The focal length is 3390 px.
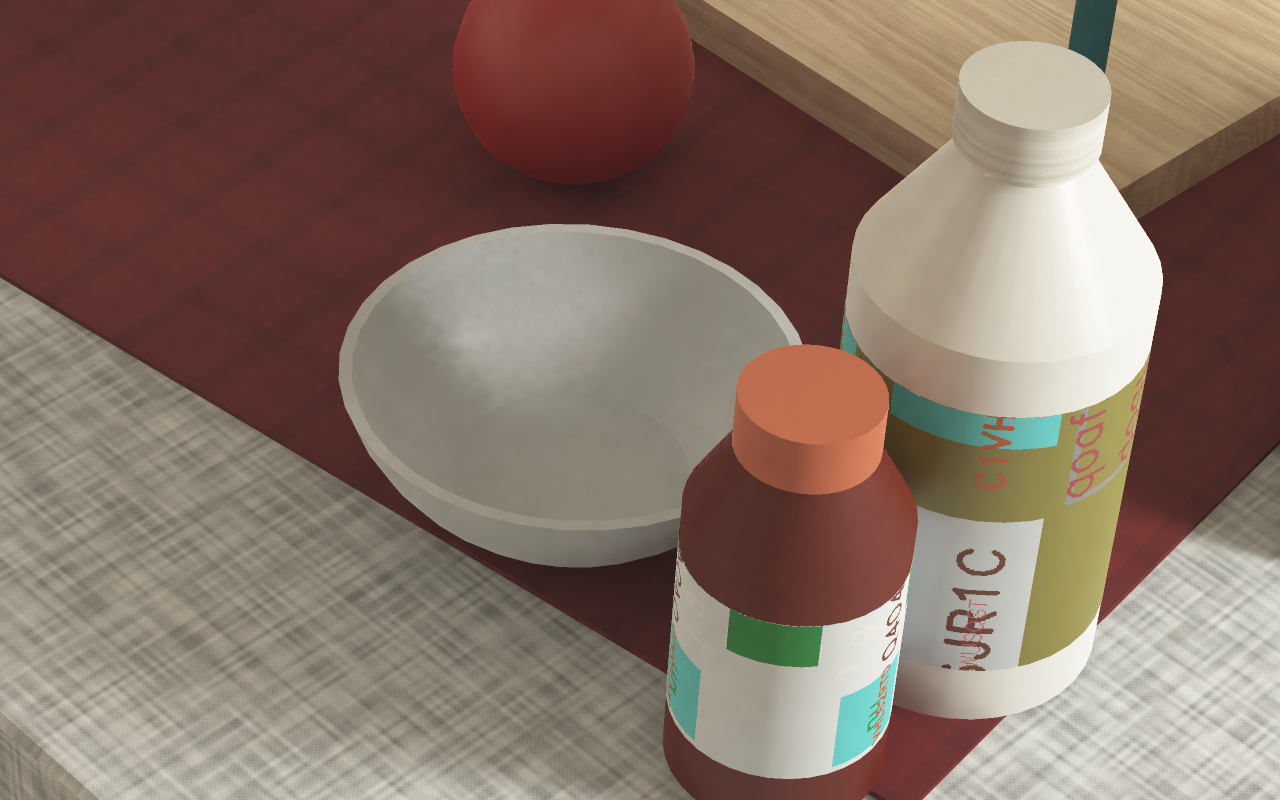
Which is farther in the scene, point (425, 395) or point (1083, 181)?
point (425, 395)

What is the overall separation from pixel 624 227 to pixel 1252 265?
0.525 ft

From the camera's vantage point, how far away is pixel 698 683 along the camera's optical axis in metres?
0.695

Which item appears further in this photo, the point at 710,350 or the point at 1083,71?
the point at 710,350

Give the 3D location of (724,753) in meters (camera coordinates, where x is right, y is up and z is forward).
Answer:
(0.017, -0.073, 0.700)

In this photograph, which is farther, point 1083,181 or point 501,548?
point 501,548

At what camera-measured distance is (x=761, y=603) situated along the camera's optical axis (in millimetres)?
670

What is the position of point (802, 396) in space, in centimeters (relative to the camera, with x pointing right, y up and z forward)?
(3.2, 0.1, 66.3)

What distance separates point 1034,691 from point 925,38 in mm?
234

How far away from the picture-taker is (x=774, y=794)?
70.4 cm

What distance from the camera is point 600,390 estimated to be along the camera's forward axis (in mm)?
806

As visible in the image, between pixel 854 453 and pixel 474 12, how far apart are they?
0.238 metres

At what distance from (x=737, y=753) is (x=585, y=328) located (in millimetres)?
146

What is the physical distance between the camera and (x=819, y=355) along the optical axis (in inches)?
26.48

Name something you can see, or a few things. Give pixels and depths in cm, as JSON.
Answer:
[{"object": "bottle", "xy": [790, 588], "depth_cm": 66.5}]

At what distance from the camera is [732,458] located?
67.0cm

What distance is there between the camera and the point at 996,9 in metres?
0.920

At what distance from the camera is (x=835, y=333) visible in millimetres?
835
